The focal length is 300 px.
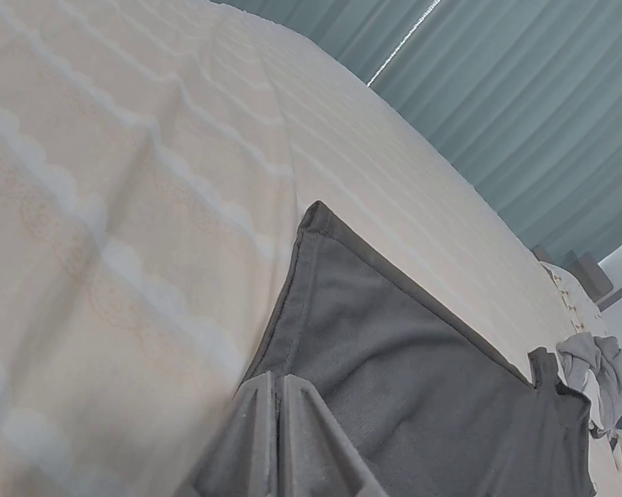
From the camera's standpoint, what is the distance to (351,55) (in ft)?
4.433

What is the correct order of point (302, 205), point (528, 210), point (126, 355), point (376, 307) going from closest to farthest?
1. point (126, 355)
2. point (376, 307)
3. point (302, 205)
4. point (528, 210)

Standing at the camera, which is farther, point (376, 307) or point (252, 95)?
point (252, 95)

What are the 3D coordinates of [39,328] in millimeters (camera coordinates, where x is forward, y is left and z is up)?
(82, 97, -31)

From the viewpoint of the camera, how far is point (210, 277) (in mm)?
149

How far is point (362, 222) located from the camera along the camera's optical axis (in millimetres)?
288

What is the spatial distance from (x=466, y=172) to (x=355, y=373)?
1.603m

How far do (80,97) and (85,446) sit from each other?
20.3 cm

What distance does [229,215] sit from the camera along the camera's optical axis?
0.183m

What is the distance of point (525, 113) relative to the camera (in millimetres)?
1240

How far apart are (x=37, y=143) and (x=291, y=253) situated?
16.4cm

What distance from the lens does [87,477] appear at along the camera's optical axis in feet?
0.227

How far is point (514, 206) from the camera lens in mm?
1492

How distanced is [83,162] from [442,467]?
27.2 centimetres

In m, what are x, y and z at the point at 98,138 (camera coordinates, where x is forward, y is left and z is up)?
(0.144, 0.124, 0.064)

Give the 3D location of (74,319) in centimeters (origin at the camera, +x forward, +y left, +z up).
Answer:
(9.4, 8.9, -2.9)

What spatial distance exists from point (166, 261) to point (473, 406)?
0.818ft

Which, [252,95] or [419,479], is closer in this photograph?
[419,479]

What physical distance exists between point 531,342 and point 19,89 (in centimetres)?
69.4

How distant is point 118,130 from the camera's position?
0.158 meters

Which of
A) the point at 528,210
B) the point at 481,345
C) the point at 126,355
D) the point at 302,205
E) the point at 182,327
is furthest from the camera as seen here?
the point at 528,210

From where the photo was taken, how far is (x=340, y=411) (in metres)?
0.141

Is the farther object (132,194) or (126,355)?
(132,194)
